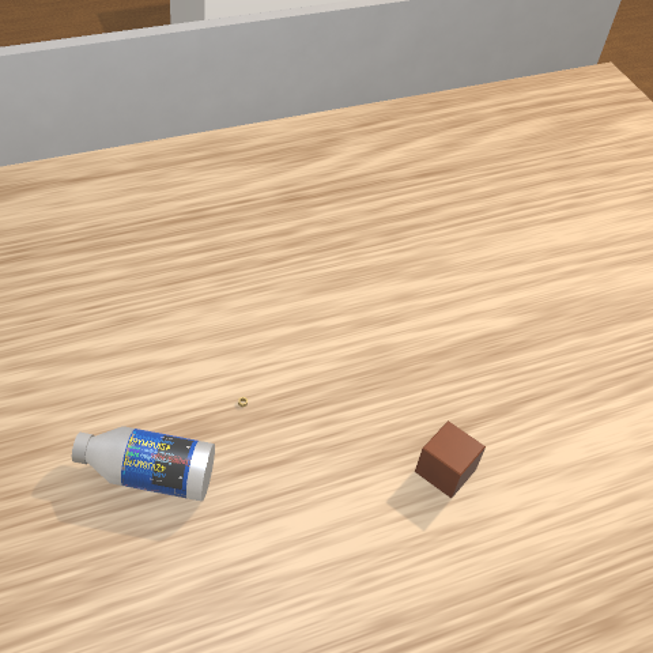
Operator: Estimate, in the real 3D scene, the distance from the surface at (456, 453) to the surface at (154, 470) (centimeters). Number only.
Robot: 29.8
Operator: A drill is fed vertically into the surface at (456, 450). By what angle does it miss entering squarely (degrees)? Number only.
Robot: 0
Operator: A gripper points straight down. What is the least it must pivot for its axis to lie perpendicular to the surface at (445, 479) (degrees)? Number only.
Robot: 90
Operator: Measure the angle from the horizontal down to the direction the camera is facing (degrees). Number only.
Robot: 49
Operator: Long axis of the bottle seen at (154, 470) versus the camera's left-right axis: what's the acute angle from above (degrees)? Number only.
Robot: 9
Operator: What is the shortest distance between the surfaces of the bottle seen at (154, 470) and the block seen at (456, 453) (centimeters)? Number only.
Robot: 20.7
